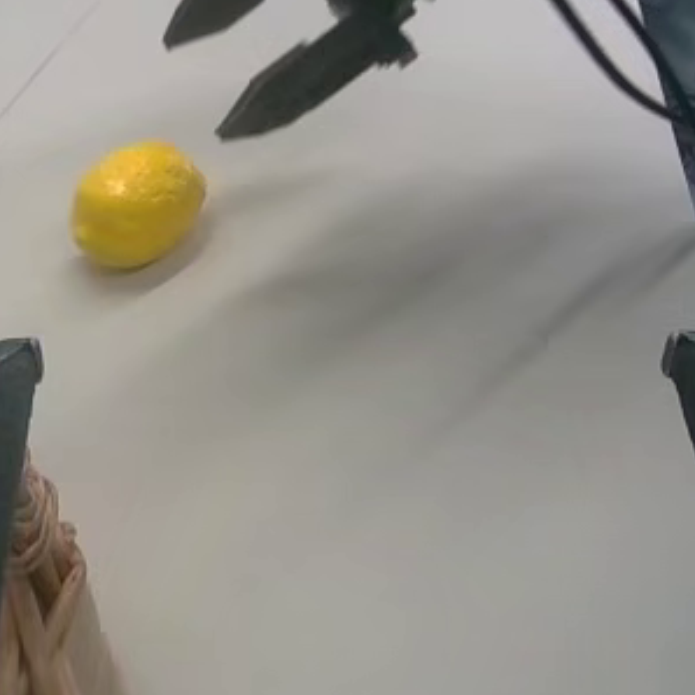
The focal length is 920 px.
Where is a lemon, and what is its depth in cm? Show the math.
Position in the image: (138, 201)
Edge pixels: (86, 254), (185, 155)
Apparent span = sqrt((185 - 86)**2 + (254 - 155)**2) = 140 px
Real span ~ 6.4 cm
Depth = focal length * real span / apparent span = 920 * 6.4 / 140 = 42.1 cm
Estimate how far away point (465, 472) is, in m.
0.328
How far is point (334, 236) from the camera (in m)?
0.441
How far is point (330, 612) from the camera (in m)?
0.289
